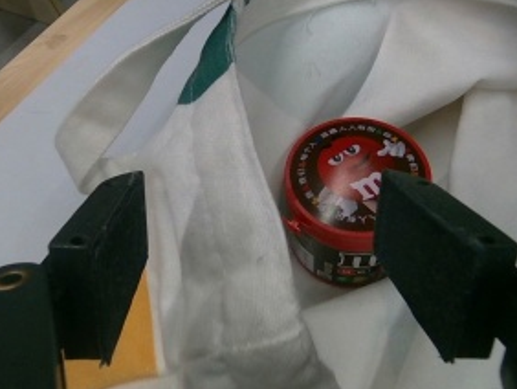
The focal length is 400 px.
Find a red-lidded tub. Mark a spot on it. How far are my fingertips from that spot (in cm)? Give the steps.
Where the fingertips would meet: pixel (254, 202), depth ~ 11.4 cm
Red-lidded tub: pixel (340, 156), depth ~ 18.3 cm
Forward = object depth - fingertip depth = 18.3 - 11.4 = 6.9 cm
Right of the fingertips ~ 4.5 cm
Down from the fingertips ~ -1.6 cm
Total distance = sqrt(forward**2 + right**2 + down**2) = sqrt(6.9**2 + 4.5**2 + (-1.6)**2) = 8.4 cm
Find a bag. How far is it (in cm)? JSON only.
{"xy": [450, 46], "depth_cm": 22.8}
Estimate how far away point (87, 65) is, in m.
0.38
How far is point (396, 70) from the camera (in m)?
0.24
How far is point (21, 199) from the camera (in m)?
0.30
